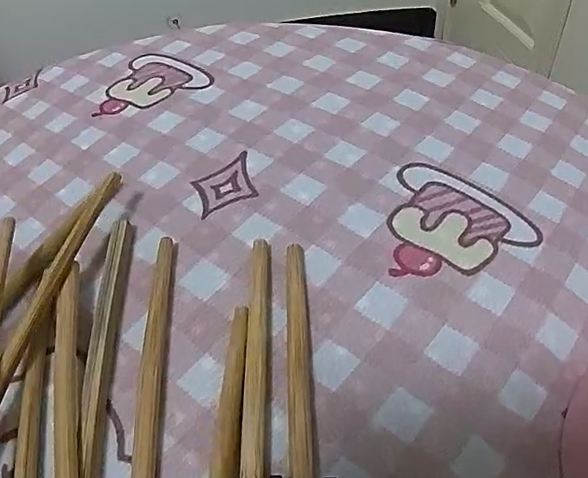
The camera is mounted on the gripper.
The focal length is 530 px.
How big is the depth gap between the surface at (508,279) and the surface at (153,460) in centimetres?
Around 3.4 cm deeper.
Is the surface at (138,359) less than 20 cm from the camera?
Yes
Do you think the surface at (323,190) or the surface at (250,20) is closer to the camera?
The surface at (323,190), by the look of it.
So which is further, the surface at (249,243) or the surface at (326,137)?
I think the surface at (326,137).
